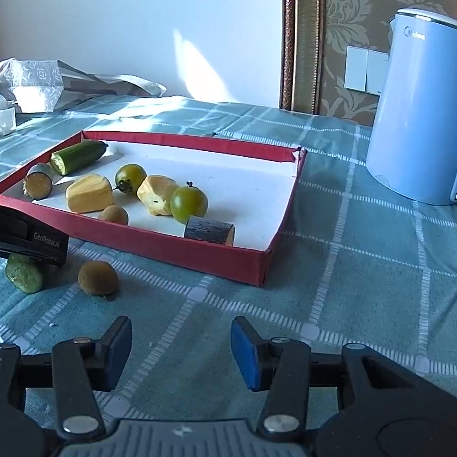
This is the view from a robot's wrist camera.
Input: Would the brown kiwi make it through a 0.07 m-wide passage?
Output: Yep.
